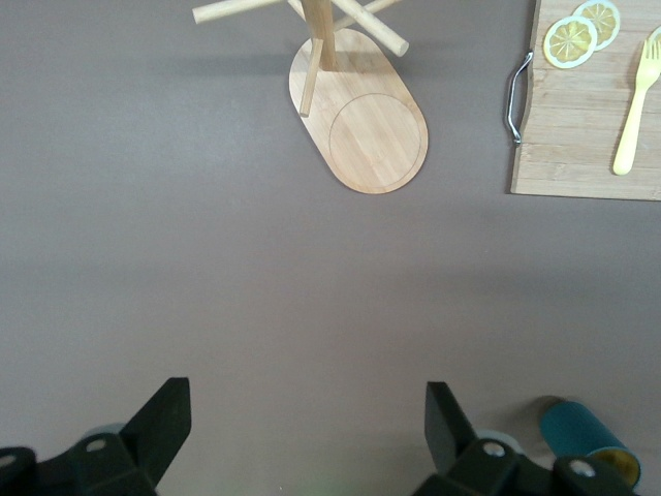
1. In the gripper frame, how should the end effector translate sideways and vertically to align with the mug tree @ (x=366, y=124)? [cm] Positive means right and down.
[5.2, -19.6]
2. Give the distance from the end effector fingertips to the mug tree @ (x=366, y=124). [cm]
42.5
